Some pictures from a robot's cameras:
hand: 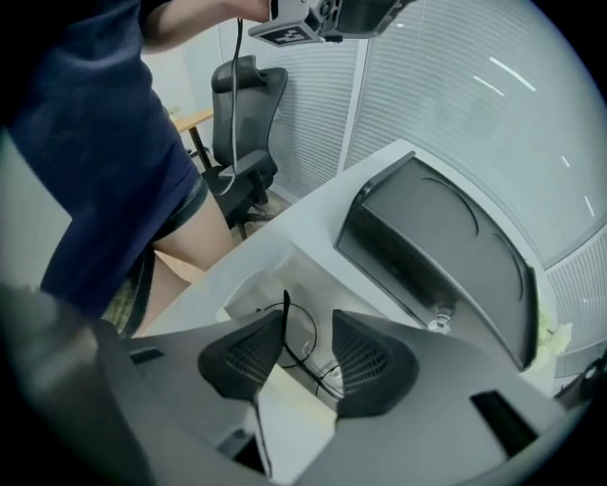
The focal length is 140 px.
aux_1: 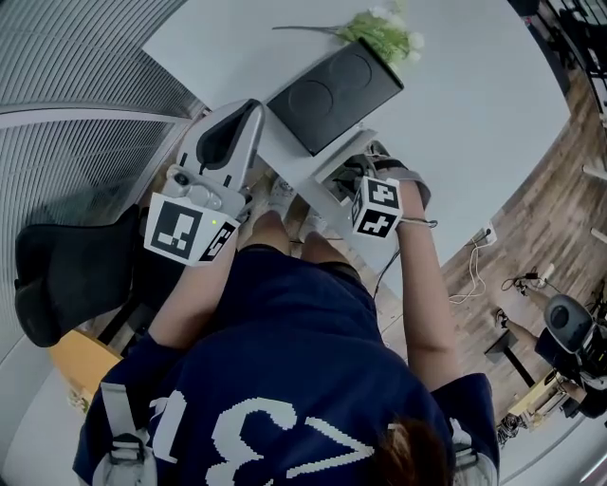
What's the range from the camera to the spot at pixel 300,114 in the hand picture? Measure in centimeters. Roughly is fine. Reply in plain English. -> It's about 62 cm away.
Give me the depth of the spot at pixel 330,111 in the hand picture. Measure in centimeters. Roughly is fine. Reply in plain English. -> It's about 52 cm away.
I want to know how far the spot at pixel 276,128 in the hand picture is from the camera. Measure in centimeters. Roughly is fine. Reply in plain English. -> The spot at pixel 276,128 in the hand picture sits about 77 cm away.
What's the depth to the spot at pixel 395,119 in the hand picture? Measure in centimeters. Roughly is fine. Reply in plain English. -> Estimated at 38 cm.
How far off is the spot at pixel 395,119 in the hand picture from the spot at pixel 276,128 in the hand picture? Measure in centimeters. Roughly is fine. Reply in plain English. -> Estimated: 71 cm.
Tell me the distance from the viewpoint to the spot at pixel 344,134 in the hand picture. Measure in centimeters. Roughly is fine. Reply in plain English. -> The camera is 55 cm from the spot at pixel 344,134 in the hand picture.
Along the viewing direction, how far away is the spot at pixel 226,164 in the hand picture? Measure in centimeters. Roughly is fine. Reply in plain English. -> About 76 cm from the camera.
